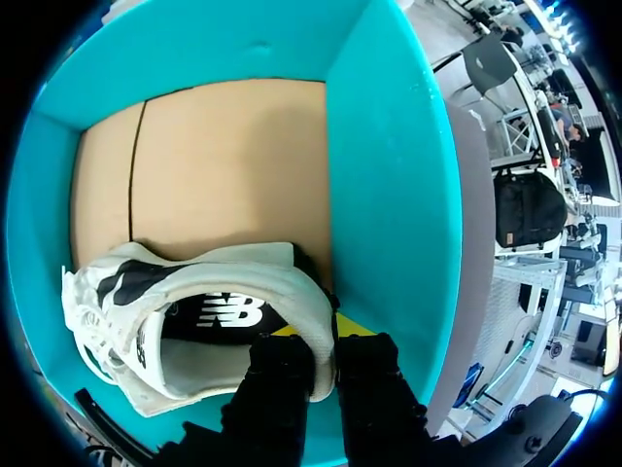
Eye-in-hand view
**Estimate depth: the dark insole at <209, 317>. A rough figure will do.**
Roughly 5 inches.

**If you measured straight from the dark insole at <209, 317> to the shoe at <229, 277> with a ruler, what would you get? A rough figure will do.**
Best guess: 3 inches.

**If I'm looking through this camera, how far away is the shoebox at <381, 195>? A rough figure will do.**
Somewhere near 4 inches.

**How far away from the viewer does the shoe at <229, 277> sit? A rough figure will do.**
The camera is 3 inches from the shoe at <229, 277>.

